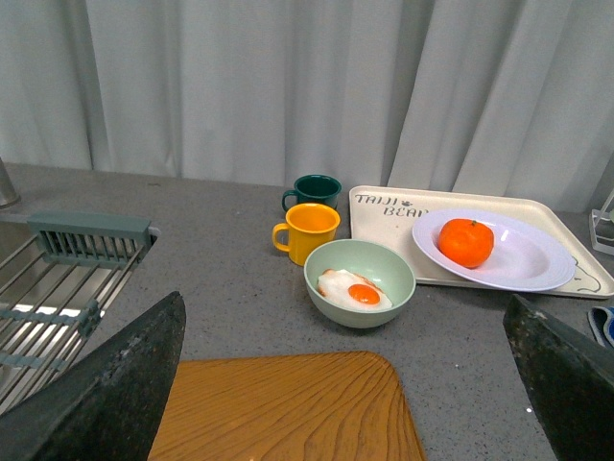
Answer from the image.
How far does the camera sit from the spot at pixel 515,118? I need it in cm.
63.8 cm
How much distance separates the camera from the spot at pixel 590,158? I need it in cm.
67.4 cm
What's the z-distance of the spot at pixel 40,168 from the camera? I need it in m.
0.792 m
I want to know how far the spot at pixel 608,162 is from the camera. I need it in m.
0.682 m
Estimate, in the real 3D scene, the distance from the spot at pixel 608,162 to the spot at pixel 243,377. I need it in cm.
73.0 cm
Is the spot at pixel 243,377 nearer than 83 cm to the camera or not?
yes
